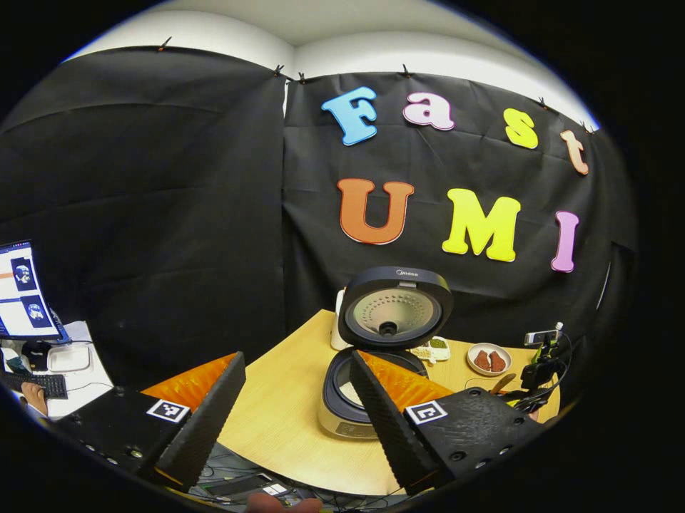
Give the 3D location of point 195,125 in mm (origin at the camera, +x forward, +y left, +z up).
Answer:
(550, 494, 544)

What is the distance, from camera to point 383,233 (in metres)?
0.921

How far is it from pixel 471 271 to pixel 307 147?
0.950m

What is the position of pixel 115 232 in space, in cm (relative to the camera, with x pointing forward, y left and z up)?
(41.6, 66.3, 8.7)

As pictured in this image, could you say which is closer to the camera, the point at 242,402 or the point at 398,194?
the point at 242,402

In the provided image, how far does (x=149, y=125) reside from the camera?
15.71 inches

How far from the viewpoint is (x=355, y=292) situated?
1.319 ft

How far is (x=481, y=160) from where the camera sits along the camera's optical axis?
0.730 m

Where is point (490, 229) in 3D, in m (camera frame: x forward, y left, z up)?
(0.777, -0.607, 0.125)

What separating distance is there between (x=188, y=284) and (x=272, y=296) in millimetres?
425

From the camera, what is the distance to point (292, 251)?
3.413 ft

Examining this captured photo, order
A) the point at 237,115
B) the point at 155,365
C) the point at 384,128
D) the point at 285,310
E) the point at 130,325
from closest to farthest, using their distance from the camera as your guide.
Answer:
the point at 130,325, the point at 155,365, the point at 237,115, the point at 384,128, the point at 285,310

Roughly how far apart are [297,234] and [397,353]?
2.425 feet

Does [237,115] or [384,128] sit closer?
[237,115]

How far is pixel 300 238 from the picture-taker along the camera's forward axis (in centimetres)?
102.0

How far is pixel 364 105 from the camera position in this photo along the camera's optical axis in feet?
2.750

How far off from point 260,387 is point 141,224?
65.1 centimetres

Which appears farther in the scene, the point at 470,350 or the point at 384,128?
the point at 384,128

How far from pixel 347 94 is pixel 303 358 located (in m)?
1.268

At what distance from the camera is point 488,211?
76.8cm

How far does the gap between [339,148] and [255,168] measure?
38.3 cm

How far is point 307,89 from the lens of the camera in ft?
2.910

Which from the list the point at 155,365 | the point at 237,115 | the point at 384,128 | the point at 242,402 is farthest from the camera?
the point at 384,128
